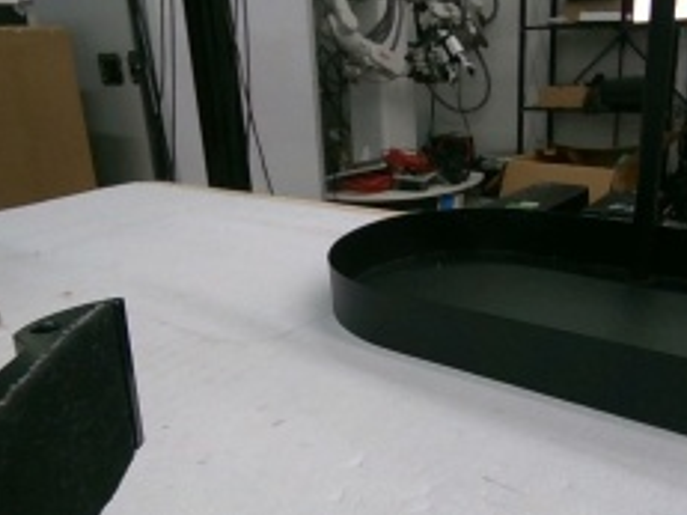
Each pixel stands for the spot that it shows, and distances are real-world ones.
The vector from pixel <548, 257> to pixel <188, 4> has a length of 130.6 cm.
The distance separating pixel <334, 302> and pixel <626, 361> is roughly 15.2 cm.
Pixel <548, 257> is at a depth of 39.4 cm.
